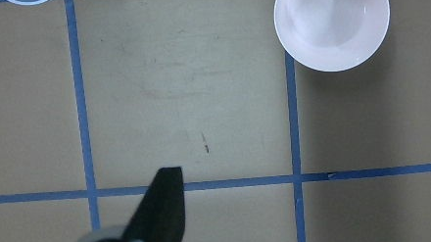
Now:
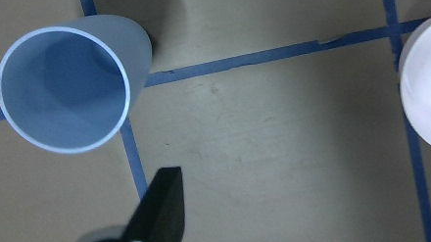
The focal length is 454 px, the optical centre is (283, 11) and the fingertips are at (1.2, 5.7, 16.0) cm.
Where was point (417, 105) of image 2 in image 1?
[291, 32]
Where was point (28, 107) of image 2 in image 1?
out of view
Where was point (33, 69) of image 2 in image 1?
out of view
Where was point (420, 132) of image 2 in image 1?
[288, 50]
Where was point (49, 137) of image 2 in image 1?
out of view
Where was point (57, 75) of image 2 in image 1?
out of view
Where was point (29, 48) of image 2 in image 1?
out of view
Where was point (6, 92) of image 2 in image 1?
out of view
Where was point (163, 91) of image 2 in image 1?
out of view
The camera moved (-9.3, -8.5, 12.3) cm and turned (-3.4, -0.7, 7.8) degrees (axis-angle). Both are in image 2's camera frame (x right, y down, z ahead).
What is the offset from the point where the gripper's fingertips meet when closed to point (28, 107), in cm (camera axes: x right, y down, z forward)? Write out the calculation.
In image 1: out of view, so can't triangulate
Estimated depth ~ 28.9 cm
Right of the camera = (x - centre x) * depth / focal length = (28 - 283) * 28.9 / 454 = -16.2 cm
Down from the camera = (y - centre y) * depth / focal length = (107 - 11) * 28.9 / 454 = 6.1 cm
Offset = (right, down, depth) - fingertips = (-16.2, 6.1, 28.9) - (1.2, 5.7, 16.0) = (-17.4, 0.4, 12.9) cm
Between the fingers? no
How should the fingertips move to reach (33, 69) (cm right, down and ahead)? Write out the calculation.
In image 1: out of view, so can't triangulate
Estimated depth ~ 30.3 cm
Right of the camera = (x - centre x) * depth / focal length = (33 - 283) * 30.3 / 454 = -16.7 cm
Down from the camera = (y - centre y) * depth / focal length = (69 - 11) * 30.3 / 454 = 3.9 cm
Offset = (right, down, depth) - fingertips = (-16.7, 3.9, 30.3) - (1.2, 5.7, 16.0) = (-17.9, -1.8, 14.3) cm
Between the fingers? no
